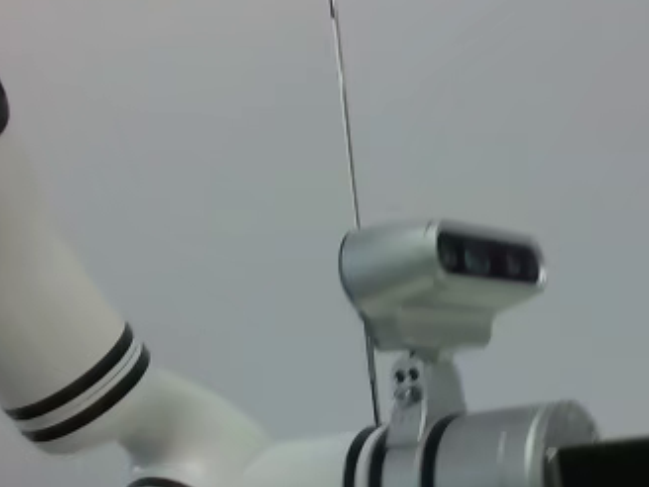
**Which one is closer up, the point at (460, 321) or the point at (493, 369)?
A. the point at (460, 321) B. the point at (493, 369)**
A. the point at (460, 321)

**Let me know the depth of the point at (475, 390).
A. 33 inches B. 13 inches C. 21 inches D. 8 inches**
A. 33 inches

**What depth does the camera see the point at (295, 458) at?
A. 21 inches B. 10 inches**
A. 21 inches

